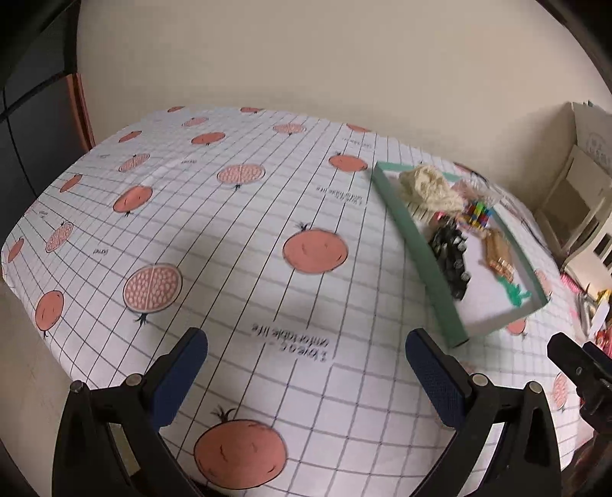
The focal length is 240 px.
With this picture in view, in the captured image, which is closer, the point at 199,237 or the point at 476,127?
the point at 199,237

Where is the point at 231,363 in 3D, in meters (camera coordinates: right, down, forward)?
(-0.060, 0.082, 0.173)

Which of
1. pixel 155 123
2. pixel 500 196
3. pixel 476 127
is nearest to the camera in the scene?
pixel 500 196

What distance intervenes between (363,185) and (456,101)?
1.397 ft

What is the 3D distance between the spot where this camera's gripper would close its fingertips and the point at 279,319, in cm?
7.6

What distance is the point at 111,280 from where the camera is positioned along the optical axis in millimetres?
199

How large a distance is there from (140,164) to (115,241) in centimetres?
20.7

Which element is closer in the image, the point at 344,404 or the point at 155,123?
the point at 344,404

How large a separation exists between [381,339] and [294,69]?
0.661m

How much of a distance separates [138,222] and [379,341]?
319 millimetres

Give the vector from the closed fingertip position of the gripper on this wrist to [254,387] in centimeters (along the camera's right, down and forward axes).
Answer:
(-4.0, 6.3, 3.3)

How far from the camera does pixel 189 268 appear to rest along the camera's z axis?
0.223 m

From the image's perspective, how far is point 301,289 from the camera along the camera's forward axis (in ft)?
0.733

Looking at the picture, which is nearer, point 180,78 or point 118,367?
point 118,367

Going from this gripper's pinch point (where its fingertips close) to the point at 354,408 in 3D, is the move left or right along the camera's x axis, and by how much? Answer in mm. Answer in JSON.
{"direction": "right", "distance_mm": 40}

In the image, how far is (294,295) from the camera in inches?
8.58

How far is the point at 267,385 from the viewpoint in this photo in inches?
6.54

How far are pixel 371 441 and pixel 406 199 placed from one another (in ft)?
0.920

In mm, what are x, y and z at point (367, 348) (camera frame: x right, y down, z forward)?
(55, 76, 193)

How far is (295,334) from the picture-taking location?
195 mm

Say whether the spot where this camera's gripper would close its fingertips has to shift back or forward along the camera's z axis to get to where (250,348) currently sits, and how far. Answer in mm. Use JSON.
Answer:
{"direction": "forward", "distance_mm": 53}

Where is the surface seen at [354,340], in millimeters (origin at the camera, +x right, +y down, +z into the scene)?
(43, 68, 197)

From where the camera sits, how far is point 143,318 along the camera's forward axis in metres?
0.182

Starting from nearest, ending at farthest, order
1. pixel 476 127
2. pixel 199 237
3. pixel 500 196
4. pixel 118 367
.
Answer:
pixel 118 367
pixel 199 237
pixel 500 196
pixel 476 127

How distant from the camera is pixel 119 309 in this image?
18.2cm

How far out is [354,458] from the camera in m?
0.133

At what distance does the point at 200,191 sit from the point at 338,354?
0.897ft
